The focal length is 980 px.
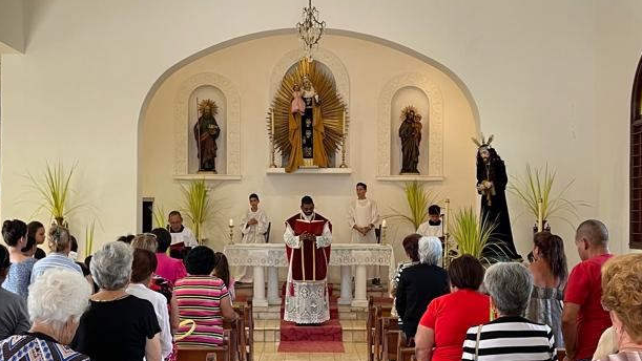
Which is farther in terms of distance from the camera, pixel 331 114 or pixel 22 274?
pixel 331 114

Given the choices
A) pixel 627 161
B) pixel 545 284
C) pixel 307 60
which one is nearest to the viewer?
pixel 545 284

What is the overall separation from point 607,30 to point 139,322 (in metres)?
9.70

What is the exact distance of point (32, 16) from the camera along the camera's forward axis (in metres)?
12.7

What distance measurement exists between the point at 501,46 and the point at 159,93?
619cm

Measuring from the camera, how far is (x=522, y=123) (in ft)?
42.4

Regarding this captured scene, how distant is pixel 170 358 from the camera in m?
6.00

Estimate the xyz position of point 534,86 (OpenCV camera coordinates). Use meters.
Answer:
(2.79, -1.23, 12.93)

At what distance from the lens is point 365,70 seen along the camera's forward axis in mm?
16424

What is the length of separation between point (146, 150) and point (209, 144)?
42.7 inches

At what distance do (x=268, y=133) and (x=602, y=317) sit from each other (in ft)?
37.6

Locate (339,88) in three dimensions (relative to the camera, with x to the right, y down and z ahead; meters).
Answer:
(0.31, -1.52, 16.32)

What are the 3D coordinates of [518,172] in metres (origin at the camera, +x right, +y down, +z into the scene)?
(2.59, -0.10, 12.94)

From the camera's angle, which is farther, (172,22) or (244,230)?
(244,230)

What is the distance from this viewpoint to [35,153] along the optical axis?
12.8 metres

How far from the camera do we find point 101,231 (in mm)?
12763

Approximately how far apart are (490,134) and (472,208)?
348 cm

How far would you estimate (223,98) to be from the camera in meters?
16.5

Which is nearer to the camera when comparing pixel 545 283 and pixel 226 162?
pixel 545 283

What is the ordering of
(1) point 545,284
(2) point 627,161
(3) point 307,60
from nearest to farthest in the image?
(1) point 545,284
(2) point 627,161
(3) point 307,60

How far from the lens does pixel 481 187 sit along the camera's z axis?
12164 millimetres

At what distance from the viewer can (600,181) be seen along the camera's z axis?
500 inches

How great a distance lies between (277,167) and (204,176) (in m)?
1.22
